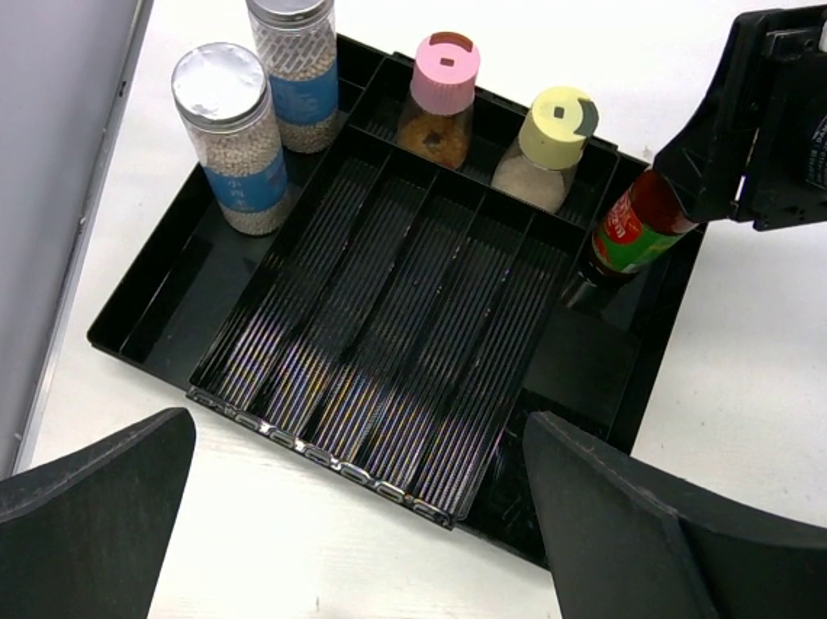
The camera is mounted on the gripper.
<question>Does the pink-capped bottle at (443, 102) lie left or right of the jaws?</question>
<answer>right</answer>
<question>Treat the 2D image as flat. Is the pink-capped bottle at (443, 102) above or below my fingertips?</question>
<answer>above</answer>
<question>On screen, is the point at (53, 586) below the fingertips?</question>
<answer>yes</answer>
